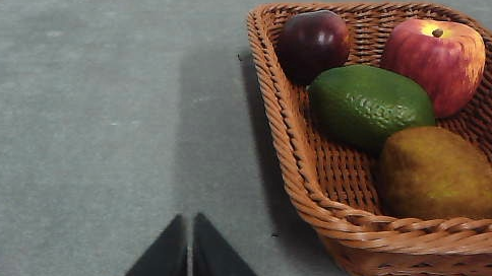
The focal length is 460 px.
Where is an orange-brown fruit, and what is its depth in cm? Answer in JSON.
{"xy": [440, 175], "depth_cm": 23.8}
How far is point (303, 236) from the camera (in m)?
0.273
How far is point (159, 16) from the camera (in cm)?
57.9
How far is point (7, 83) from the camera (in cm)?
42.8
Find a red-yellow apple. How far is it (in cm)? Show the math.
Pixel: (433, 61)
Edges: (401, 23), (475, 90)
Span in pixels = sqrt((475 - 401)**2 + (90 - 23)**2) = 100 px
True span ~ 7.1 cm
Distance = focal length * true span / span in pixels = 460 * 7.1 / 100 = 32.7 cm
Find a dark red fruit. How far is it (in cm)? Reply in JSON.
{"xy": [313, 46], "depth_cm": 37.4}
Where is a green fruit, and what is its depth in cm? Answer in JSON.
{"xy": [369, 107], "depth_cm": 30.0}
